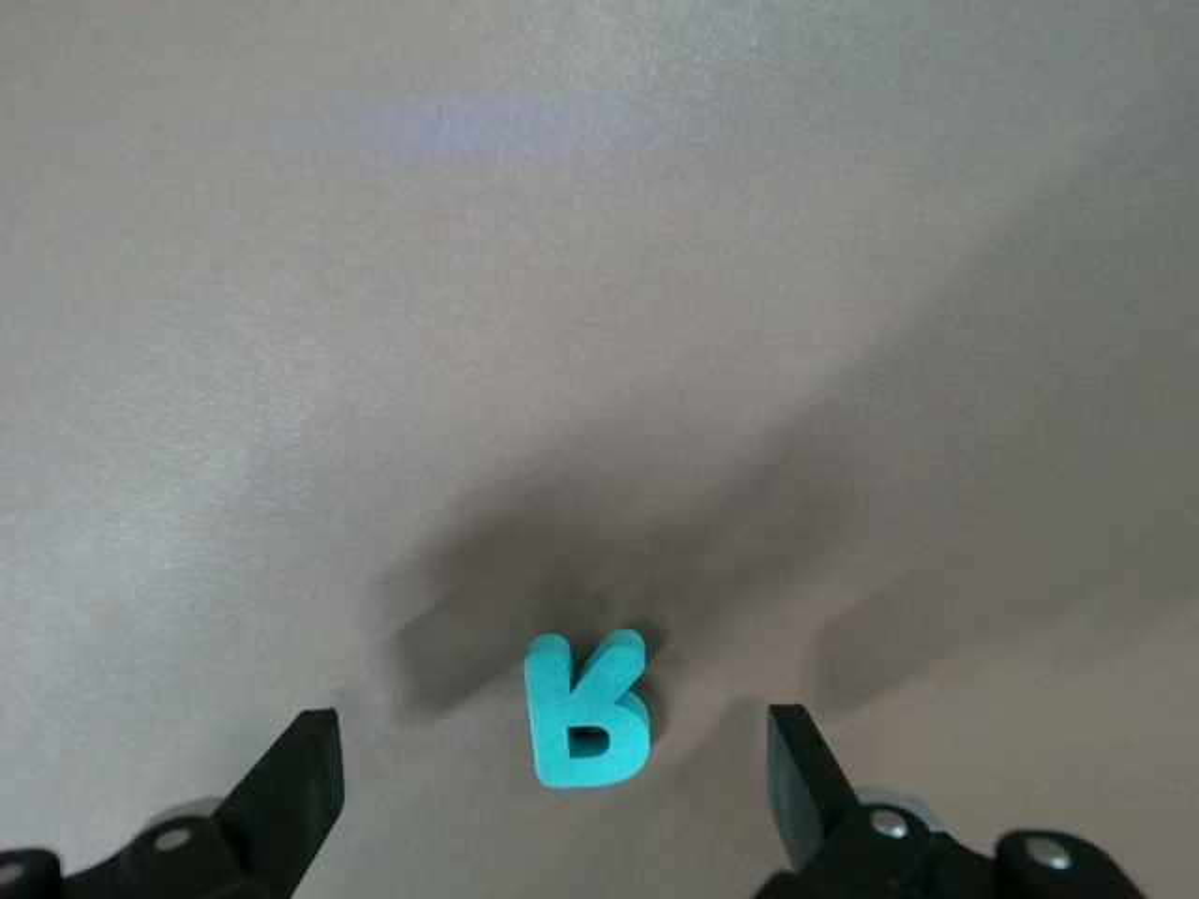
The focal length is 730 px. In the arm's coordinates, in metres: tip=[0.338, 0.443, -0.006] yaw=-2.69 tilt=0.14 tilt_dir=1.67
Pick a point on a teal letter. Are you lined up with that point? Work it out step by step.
Teal letter: pixel (589, 722)
Spot straight below the gripper: (556, 716)
Offset right in the picture ~ 0.009 m
Offset up in the picture ~ 0.007 m
Picture right, in the arm's axes = (cos(yaw), sin(yaw)) = (cos(-2.69), sin(-2.69)) = (-0.900, -0.436)
Picture up, in the arm's axes = (-sin(yaw), cos(yaw)) = (0.436, -0.900)
Move = offset right * picture right + offset up * picture up = 0.009 * (-0.900, -0.436) + 0.007 * (0.436, -0.900) = (-0.005, -0.010) m
Target = tip + move = (0.338, 0.443) + (-0.005, -0.010) = (0.333, 0.433) m
Distance to move = sqrt((-0.005)**2 + (-0.010)**2) = 0.011 m
Lined up (within 0.02 m)? 0.011 < 0.02, so yes
